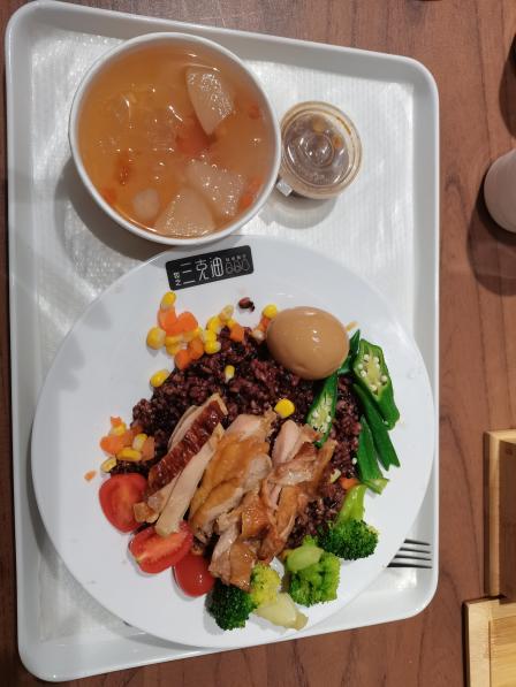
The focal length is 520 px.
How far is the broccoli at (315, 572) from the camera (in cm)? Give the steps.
Edges: (309, 537), (308, 607)
Physical size ≈ 4.9 cm
Size in the image = √((309 - 308)² + (607 - 537)²) = 70 px
Depth = focal length × physical size / size in the image = 520 × 4.9 / 70 = 36.4 cm
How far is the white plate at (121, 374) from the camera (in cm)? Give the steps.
Edges: (231, 240), (231, 647)
Physical size ≈ 28.6 cm
Size in the image = 647 - 240 = 407 px
Depth = focal length × physical size / size in the image = 520 × 28.6 / 407 = 36.5 cm
